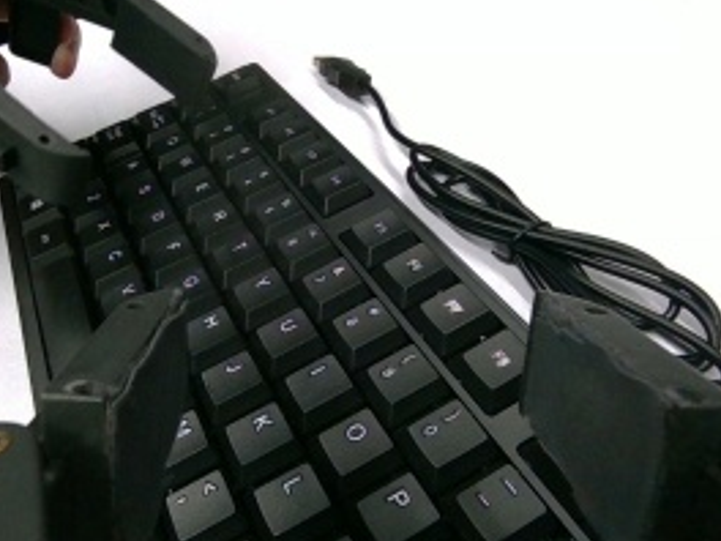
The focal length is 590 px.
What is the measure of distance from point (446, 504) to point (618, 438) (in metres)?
0.060

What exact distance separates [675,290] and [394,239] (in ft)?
0.253

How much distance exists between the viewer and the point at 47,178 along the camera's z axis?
0.516ft

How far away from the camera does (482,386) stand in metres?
0.144

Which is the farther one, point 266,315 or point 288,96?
point 288,96

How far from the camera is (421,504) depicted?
0.126 meters

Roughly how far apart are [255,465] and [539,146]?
0.164 metres

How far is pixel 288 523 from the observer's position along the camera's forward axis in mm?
126

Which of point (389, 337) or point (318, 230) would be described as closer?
point (389, 337)

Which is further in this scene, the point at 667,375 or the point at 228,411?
the point at 228,411

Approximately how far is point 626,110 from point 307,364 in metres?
0.170

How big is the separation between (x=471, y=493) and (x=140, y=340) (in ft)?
0.274

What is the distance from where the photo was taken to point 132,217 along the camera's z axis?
0.681 feet

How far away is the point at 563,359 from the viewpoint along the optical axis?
0.090m

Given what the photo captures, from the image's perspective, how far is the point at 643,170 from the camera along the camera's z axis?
0.220 metres

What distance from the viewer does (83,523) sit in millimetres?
61

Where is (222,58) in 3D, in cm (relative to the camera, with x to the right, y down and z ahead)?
(-7.5, -11.5, 31.9)

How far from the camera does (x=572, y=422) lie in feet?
0.287

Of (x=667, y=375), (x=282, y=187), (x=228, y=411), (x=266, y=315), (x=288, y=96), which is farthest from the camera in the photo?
(x=288, y=96)

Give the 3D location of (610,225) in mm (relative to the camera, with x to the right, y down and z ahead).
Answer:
(81, -15, 204)

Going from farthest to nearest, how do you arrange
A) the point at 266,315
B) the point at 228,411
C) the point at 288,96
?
the point at 288,96, the point at 266,315, the point at 228,411

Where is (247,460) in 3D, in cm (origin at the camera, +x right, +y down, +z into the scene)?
(-2.7, 4.5, 13.7)
